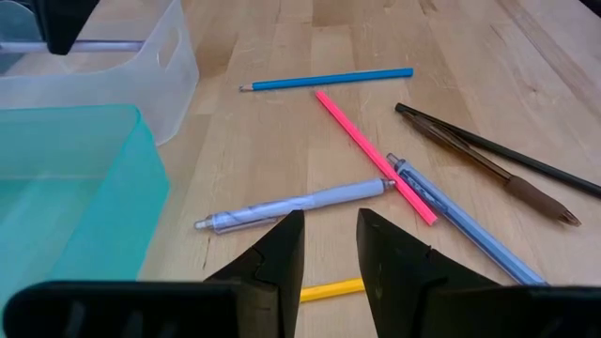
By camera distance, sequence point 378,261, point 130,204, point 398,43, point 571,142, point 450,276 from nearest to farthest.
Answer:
point 450,276 < point 378,261 < point 130,204 < point 571,142 < point 398,43

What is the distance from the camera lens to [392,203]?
210mm

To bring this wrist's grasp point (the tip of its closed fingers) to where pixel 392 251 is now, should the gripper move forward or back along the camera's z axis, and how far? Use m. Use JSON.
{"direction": "back", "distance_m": 0.036}

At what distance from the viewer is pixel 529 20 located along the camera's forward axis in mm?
349

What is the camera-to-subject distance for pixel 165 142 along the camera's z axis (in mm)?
267

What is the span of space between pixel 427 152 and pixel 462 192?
0.138ft

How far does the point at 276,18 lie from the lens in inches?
15.71

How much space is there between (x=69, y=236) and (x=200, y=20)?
0.33m

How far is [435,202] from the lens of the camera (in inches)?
7.93

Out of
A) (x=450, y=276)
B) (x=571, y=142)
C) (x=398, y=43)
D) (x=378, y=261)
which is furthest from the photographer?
(x=398, y=43)

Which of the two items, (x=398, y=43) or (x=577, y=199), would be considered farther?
(x=398, y=43)

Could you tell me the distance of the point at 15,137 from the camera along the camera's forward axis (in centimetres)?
22.0

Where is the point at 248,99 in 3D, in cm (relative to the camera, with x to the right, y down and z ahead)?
(-5.4, -7.2, 29.8)

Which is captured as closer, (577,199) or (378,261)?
(378,261)

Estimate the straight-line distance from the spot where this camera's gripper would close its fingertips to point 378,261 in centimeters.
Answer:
3.0

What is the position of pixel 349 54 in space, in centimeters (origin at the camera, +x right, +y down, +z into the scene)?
(5.1, -12.8, 33.1)

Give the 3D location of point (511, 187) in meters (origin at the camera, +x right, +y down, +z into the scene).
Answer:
(0.143, 0.010, 0.208)

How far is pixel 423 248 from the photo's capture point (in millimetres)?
74

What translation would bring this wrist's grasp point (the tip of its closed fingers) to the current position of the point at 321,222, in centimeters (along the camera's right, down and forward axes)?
(0.2, 1.5, 9.6)

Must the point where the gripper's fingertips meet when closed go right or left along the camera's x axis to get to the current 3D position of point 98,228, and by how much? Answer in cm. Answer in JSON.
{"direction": "left", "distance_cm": 11.4}

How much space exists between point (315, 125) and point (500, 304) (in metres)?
0.23

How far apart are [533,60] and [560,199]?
0.17m

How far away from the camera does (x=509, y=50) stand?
31.4cm

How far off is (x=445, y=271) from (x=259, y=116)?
0.24 meters

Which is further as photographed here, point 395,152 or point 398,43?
point 398,43

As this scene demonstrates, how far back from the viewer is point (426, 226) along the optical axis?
19.7cm

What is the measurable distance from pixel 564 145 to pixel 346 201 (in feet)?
0.58
